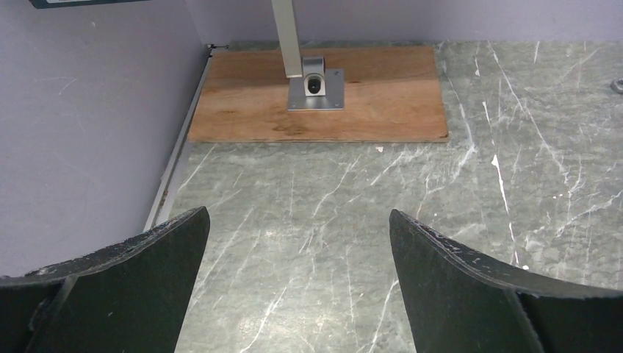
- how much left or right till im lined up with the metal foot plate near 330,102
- Right: 37 mm.
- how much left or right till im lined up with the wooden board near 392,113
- Right: 142 mm.
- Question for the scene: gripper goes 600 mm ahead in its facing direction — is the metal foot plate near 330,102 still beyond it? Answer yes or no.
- No.
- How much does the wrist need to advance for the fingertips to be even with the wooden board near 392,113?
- 347 mm.
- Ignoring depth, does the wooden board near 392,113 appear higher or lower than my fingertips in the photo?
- Higher.
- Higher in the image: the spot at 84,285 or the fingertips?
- The fingertips.
